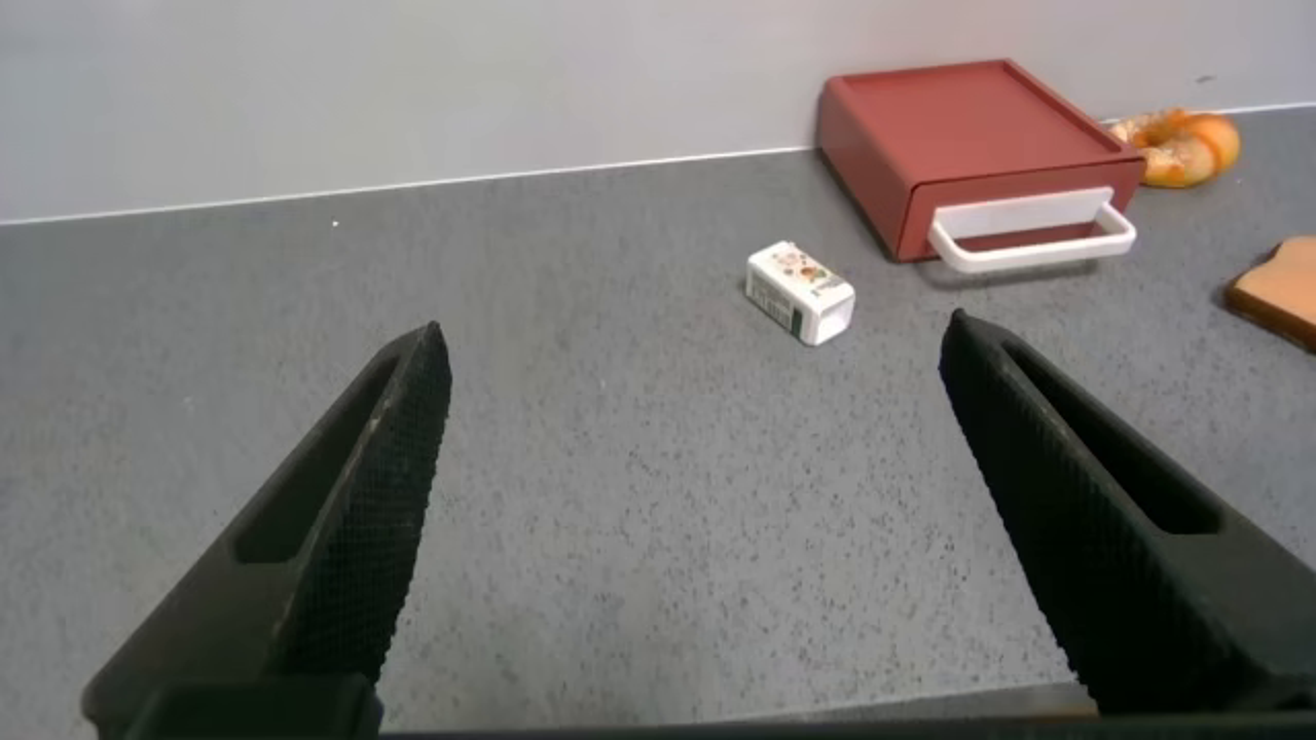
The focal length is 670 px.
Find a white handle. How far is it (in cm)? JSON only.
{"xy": [1080, 206], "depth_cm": 53.6}
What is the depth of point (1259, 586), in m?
0.065
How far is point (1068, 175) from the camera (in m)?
0.521
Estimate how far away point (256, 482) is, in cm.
44.1
